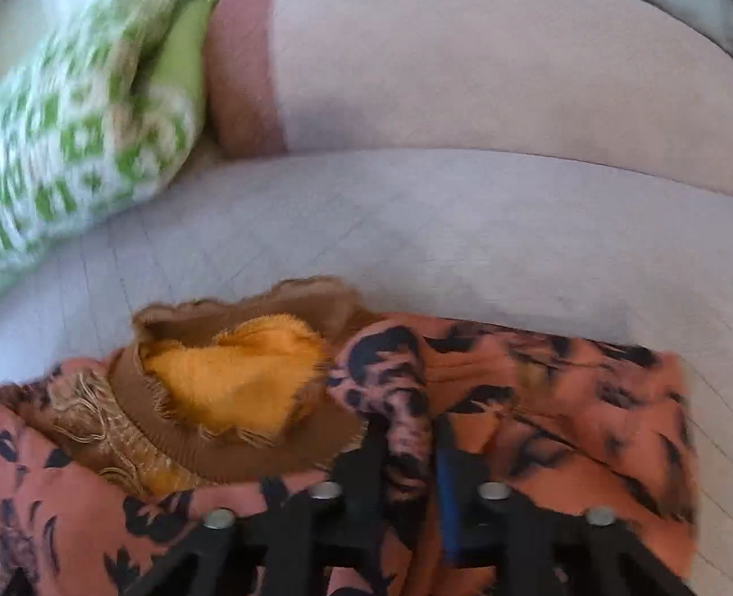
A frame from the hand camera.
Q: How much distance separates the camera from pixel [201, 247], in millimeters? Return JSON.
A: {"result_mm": 257}
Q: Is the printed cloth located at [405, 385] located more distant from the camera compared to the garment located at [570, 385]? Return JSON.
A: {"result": false}
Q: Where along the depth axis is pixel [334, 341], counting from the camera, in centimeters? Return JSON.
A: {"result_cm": 16.6}
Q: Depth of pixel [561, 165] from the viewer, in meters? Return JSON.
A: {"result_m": 0.279}
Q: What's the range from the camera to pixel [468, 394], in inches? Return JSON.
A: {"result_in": 5.6}
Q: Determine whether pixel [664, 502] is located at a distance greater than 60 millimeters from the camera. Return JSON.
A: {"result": true}
